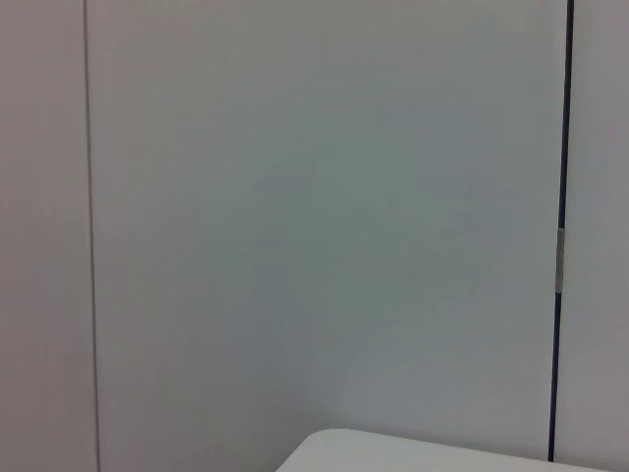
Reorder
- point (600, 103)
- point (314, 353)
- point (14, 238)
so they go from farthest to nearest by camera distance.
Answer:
point (14, 238) > point (314, 353) > point (600, 103)

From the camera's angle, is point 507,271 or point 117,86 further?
point 117,86

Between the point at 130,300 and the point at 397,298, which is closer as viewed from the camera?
the point at 397,298

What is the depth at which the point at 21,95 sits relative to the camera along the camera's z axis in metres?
0.595

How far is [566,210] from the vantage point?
0.407m

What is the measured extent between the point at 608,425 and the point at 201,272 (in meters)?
0.337

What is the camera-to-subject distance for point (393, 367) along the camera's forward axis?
46.9cm

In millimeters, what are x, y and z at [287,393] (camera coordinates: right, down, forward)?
(-17, 133, 512)

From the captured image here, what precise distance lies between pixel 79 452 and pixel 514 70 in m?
0.545

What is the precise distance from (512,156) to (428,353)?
0.517 ft

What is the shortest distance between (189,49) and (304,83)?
4.45 inches

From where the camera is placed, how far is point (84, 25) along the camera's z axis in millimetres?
556

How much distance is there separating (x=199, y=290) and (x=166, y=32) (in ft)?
0.743

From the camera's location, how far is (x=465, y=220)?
43.4 cm

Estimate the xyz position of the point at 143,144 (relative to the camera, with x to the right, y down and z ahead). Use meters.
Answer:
(-0.148, -0.086, 0.544)

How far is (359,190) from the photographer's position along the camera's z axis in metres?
0.464

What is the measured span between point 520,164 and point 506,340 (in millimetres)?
125

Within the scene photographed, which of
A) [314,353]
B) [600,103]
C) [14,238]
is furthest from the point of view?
[14,238]

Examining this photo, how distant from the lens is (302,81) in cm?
47.4

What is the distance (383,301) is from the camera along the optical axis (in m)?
0.467

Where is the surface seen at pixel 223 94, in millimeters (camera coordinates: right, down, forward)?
(-71, -121, 505)

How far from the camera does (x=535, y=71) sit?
40.4 cm

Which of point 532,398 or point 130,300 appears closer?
point 532,398
